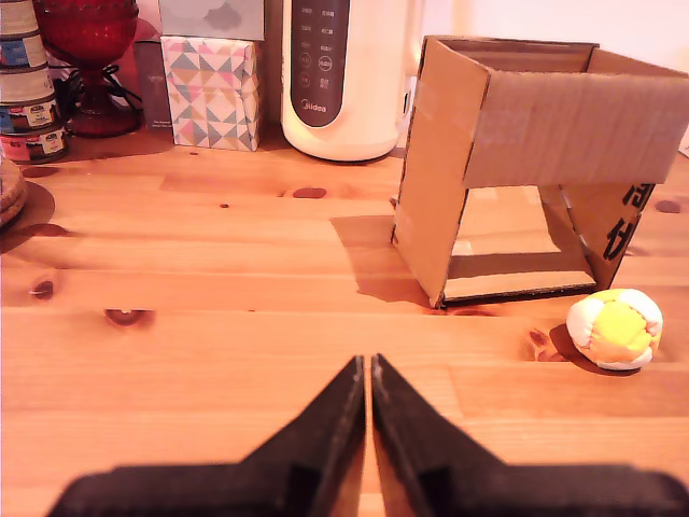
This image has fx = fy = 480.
Operator: How far is the red goblet at (89,44) from where the picture was taken? [centimetres] A rough figure will do. Don't use digits.
Robot: Fifty-two centimetres.
Operator: Give the depth of the white kettle-like appliance at (345,75) relative to the camera. [centimetres] A rough figure will do. Don't use digits.
Robot: Fifty-two centimetres.
Operator: Work out how far the tower at (538,141) is from the camera's viewpoint. [centimetres] A rough figure will do. Don't use digits.
Robot: Thirty centimetres.
